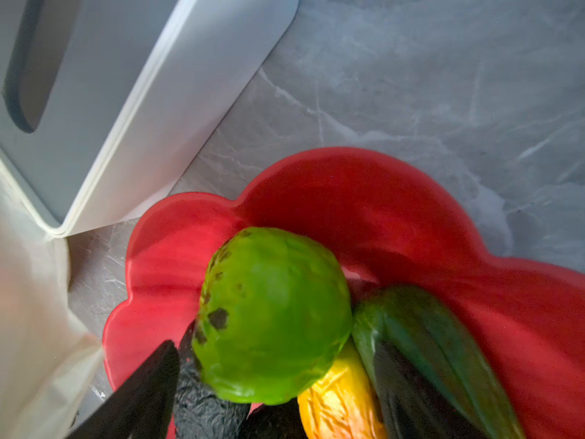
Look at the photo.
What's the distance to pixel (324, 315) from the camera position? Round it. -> 9 cm
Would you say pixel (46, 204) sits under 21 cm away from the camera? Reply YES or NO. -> YES
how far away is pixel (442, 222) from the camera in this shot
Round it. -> 8 cm
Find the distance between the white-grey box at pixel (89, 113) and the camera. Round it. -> 10 cm
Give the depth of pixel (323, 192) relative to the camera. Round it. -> 10 cm
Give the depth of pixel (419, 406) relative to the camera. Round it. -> 7 cm
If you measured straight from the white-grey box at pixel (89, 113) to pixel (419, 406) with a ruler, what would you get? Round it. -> 16 cm
